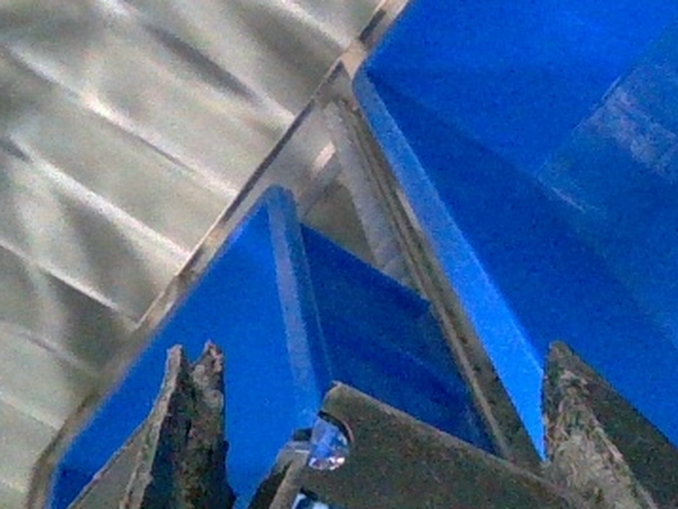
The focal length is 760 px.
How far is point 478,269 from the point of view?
0.990ft

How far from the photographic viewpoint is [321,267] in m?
0.493

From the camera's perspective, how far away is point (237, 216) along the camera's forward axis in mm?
1043

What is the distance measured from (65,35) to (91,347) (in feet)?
1.600

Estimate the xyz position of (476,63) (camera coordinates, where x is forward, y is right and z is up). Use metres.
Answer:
(0.503, 0.092, 0.129)

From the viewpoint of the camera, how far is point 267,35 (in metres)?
0.976

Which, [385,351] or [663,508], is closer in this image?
[663,508]

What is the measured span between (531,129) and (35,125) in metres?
0.728

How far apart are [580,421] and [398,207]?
630mm

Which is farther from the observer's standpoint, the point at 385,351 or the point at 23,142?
the point at 23,142

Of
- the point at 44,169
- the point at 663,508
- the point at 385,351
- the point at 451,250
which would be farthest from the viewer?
the point at 44,169

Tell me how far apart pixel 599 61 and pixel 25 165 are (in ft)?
2.627

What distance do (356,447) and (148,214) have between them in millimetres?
1044

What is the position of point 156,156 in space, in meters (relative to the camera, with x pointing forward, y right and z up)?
(1.041, -0.255, 0.138)

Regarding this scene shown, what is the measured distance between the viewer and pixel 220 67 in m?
0.990

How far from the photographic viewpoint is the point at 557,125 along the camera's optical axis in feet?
1.750

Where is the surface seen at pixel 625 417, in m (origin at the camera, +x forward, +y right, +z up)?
(0.084, 0.031, -0.018)

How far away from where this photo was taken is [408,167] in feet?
1.289

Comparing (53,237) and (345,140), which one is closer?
(345,140)

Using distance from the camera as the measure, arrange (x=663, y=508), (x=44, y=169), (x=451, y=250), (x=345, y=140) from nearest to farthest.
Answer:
(x=663, y=508) → (x=451, y=250) → (x=345, y=140) → (x=44, y=169)

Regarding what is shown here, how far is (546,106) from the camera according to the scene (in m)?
0.525

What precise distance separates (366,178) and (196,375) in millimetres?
680

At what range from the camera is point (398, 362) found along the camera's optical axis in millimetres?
467
